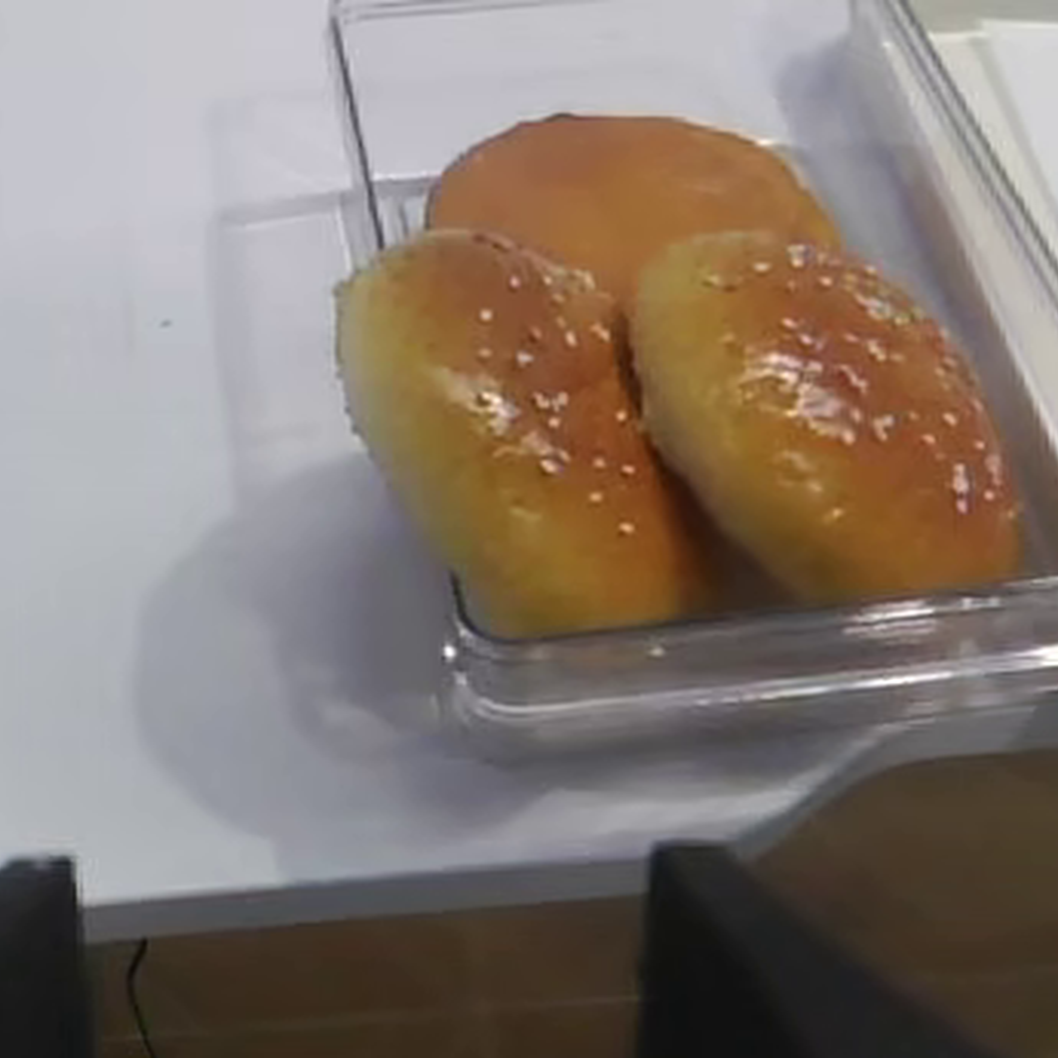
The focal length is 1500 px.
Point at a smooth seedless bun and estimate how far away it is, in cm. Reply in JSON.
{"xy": [624, 191], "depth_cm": 33.0}
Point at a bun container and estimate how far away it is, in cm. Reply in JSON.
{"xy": [805, 657], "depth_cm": 26.0}
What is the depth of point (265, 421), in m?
0.352
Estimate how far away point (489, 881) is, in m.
0.292
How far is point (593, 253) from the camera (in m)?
0.322
